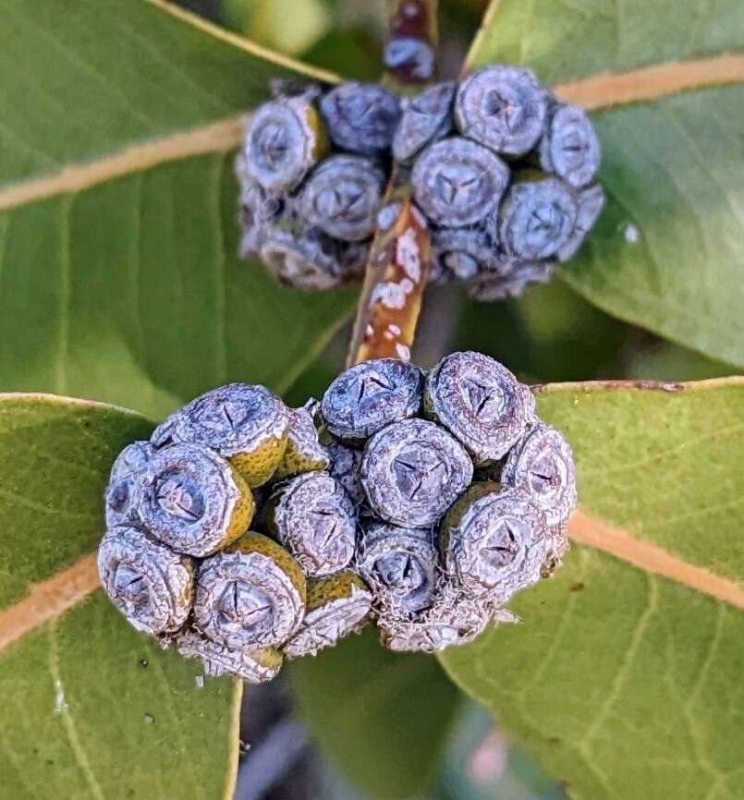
Operator: How far away does the point at x=406, y=316 sit from the point where this was shot? Answer in cm. Reply in plain English.
Robot: About 14.7 centimetres.
Operator: How far is it from the glaucous seed capsule at x=493, y=542 over to the cluster of gum nuts at x=338, y=515? Answer in cm. Reply in plain English.
Robot: It's about 1.3 centimetres.
Operator: Is the yellow-green seed capsule at x=250, y=594 out past 6.8 centimetres from the camera?
Robot: yes
Operator: Need to know the nearer one: the point at x=493, y=675 or the cluster of gum nuts at x=338, y=515. Reply in plain English.
Robot: That's the cluster of gum nuts at x=338, y=515.
Operator: Depth estimate for the woody seed capsule at x=237, y=428, please. Answer in cm. Reply in plain English.
Robot: Depth: 12.7 centimetres.
Operator: What's the camera depth reading for the glaucous seed capsule at x=493, y=542? Answer in cm. Reply in plain English.
Robot: Depth: 12.5 centimetres.
Operator: Please tell me the depth of the point at x=336, y=123 as seen from the camera. Answer in cm. Reply in plain English.
Robot: Somewhere near 16.2 centimetres.
Operator: From the camera's point of view, is the point at x=301, y=331 more than 12 centimetres away?
Robot: yes
